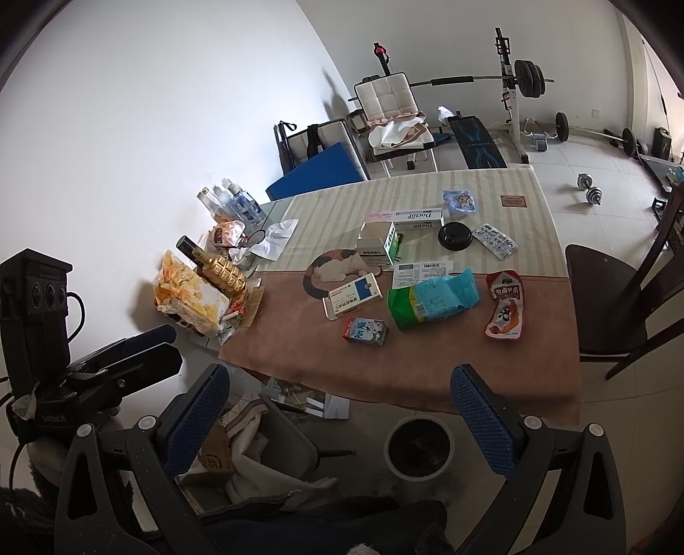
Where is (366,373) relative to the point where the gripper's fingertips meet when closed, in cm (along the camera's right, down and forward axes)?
(5.4, 13.4, 39.0)

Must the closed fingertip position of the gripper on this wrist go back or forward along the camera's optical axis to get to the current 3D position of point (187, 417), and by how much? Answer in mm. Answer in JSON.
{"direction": "back", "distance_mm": 56}

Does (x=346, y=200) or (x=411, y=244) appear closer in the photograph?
(x=411, y=244)

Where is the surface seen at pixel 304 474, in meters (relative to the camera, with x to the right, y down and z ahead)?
(-0.114, 0.610, 0.712)

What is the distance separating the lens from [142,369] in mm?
98

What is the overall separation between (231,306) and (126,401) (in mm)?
529

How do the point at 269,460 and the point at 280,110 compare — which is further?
the point at 280,110

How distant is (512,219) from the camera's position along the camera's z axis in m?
0.55

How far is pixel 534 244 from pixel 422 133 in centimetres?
128.2

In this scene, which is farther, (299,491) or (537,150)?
(537,150)

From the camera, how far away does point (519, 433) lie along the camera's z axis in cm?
6.0

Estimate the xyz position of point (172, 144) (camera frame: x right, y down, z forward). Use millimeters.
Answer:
(-634, -552, 744)

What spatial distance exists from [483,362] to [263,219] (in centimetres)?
93.5

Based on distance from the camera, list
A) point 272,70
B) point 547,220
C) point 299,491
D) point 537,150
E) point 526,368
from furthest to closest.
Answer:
point 537,150, point 272,70, point 299,491, point 547,220, point 526,368

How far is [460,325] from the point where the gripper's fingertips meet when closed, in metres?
0.43

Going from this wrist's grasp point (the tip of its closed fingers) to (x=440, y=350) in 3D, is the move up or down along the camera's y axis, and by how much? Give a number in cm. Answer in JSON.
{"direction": "down", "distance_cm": 8.1}

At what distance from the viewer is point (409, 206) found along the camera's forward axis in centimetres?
72.1

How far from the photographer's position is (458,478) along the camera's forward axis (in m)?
0.81

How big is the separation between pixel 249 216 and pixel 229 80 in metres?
0.76

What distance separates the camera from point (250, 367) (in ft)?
2.15

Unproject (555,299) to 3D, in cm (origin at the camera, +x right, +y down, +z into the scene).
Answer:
(44.7, 2.1, 41.1)

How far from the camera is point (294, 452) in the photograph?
2.491ft

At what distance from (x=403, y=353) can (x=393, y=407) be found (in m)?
0.76

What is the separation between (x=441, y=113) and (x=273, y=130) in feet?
5.14

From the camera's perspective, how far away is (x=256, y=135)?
3.687 ft

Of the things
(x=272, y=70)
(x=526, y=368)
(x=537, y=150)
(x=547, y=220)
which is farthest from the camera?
(x=537, y=150)

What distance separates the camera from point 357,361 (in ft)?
1.77
